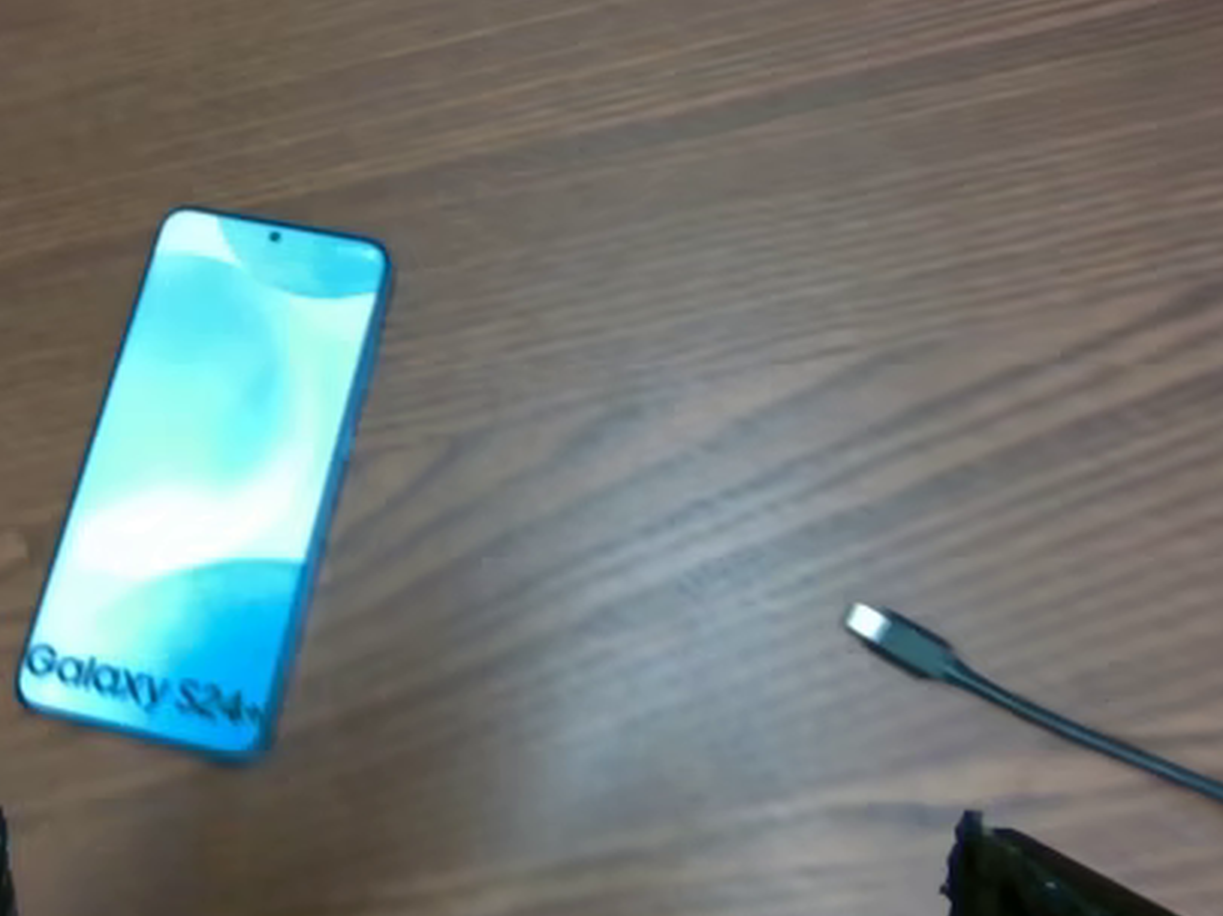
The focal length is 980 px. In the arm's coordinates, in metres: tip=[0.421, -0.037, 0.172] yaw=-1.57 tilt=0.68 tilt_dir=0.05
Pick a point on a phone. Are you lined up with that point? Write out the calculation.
Phone: at (164, 637)
Where the gripper would land if it went straight down: (504, 793)
Error right in the picture ≈ -0.096 m
Error up in the picture ≈ 0.041 m
Picture right, in the arm's axes = (cos(yaw), sin(yaw)) = (cos(-1.57), sin(-1.57)) = (0.001, -1.000)
Picture up, in the arm's axes = (-sin(yaw), cos(yaw)) = (1.000, 0.001)
Move = error right × picture right + error up × picture up = -0.096 × (0.001, -1.000) + 0.041 × (1.000, 0.001) = (0.041, 0.096) m
Target = tip + move = (0.421, -0.037) + (0.041, 0.096) = (0.462, 0.059) m
Distance to move = √(0.041² + 0.096²) = 0.104 m
Lined up (within 0.02 m)? 0.104 ≥ 0.02, so no
